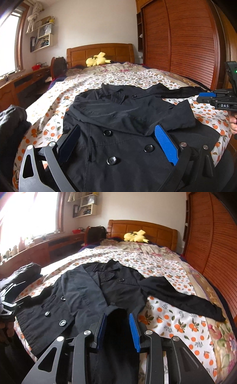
* **the wooden headboard at pixel column 93, row 51 depth beyond point column 149, row 160:** 152.1cm
* **point column 122, row 70 depth value:** 137.7cm
* **camera range to the yellow plush toy at pixel column 97, row 59:** 160.9cm
* **the black double-breasted coat at pixel column 118, row 118 depth value:** 31.3cm
* **the yellow plush toy at pixel column 97, row 59 distance from point column 122, row 70:** 59.6cm
* **point column 83, row 25 distance from lens:** 142.8cm
* **depth reading for point column 155, row 78:** 83.5cm
